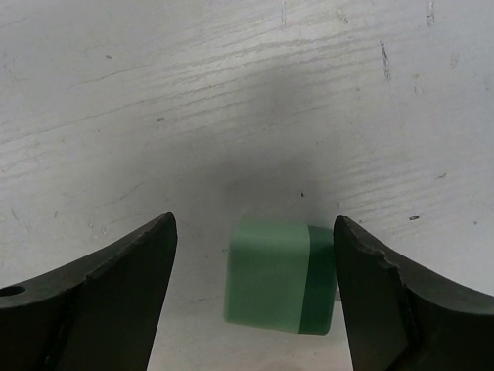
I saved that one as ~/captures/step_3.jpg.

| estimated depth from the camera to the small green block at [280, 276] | 15.0cm. |
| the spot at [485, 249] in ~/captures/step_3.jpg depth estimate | 16.9cm. |
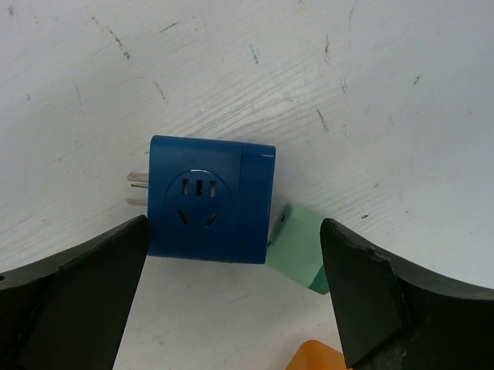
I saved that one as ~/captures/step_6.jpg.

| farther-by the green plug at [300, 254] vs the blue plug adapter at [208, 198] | 3.9cm. |
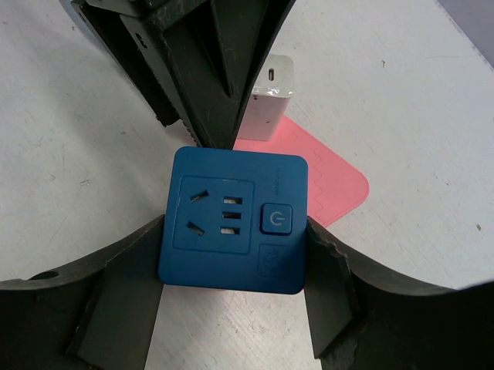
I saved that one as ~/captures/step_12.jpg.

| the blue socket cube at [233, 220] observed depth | 12.2cm. |
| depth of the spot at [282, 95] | 16.0cm. |
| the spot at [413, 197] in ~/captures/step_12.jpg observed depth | 29.8cm. |
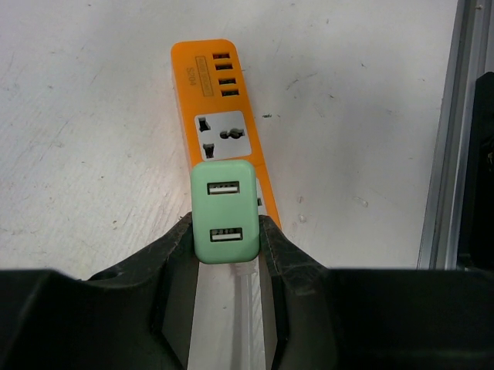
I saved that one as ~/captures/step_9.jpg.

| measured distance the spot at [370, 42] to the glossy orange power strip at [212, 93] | 18.3cm. |
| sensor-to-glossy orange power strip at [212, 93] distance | 21.2cm. |
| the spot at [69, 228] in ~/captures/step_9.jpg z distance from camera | 20.1cm. |
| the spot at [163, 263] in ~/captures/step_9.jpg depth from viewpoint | 8.6cm. |
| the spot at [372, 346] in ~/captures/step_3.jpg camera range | 9.3cm. |
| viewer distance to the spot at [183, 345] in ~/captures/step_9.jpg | 11.2cm. |
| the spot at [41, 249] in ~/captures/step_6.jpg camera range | 21.3cm. |
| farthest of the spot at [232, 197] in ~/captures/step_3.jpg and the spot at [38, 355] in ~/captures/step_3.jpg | The spot at [232, 197] in ~/captures/step_3.jpg. |
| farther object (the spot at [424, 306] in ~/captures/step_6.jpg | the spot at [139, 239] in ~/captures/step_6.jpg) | The spot at [139, 239] in ~/captures/step_6.jpg. |
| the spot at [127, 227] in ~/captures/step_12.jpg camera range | 20.4cm. |
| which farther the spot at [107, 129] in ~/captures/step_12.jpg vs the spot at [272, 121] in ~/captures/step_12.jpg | The spot at [107, 129] in ~/captures/step_12.jpg. |
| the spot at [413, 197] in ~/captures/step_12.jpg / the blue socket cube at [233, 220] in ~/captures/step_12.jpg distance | 24.5cm. |
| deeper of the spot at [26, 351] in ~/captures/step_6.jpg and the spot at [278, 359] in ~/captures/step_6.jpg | The spot at [278, 359] in ~/captures/step_6.jpg. |
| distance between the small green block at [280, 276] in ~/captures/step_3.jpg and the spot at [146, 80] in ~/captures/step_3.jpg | 9.7cm. |
